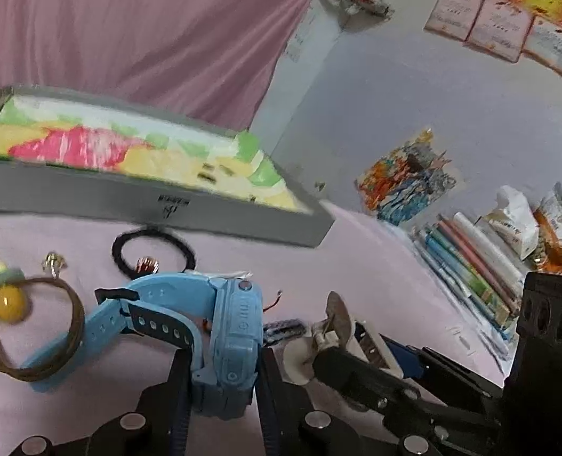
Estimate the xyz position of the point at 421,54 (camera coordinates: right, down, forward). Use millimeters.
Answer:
(556, -672, 1045)

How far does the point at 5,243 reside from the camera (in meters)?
0.139

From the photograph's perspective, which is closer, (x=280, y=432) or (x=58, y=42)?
(x=280, y=432)

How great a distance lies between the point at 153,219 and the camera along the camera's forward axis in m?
0.221

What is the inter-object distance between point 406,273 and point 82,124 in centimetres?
48.8

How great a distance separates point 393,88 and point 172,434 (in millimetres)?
1316

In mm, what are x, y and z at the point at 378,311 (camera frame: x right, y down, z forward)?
(104, 84, 325)

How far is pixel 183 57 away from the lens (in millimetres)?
1091

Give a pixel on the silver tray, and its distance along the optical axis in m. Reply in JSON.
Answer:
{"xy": [133, 209], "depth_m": 0.206}

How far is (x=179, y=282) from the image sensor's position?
0.129m

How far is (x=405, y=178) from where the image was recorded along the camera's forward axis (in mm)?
1071

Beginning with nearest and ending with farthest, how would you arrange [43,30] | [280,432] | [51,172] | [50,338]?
[280,432] < [50,338] < [51,172] < [43,30]

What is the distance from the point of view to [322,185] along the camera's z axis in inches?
53.42

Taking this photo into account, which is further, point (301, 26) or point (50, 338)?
point (301, 26)

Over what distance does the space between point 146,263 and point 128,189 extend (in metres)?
0.050

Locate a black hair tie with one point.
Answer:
(154, 251)

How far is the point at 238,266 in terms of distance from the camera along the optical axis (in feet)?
0.819

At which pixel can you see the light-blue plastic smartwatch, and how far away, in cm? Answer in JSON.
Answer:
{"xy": [229, 347], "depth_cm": 10.0}

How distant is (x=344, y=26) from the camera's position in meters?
1.332

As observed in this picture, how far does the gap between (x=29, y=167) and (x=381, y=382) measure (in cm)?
22.0
